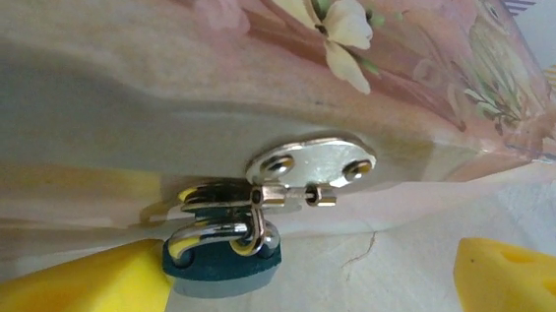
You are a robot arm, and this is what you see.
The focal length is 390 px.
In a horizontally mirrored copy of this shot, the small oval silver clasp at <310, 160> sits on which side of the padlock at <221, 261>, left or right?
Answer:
left
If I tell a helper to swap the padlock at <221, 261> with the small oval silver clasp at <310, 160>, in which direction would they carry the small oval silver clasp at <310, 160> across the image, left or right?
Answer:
left
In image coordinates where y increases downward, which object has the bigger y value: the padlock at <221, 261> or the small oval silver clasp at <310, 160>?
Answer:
the padlock
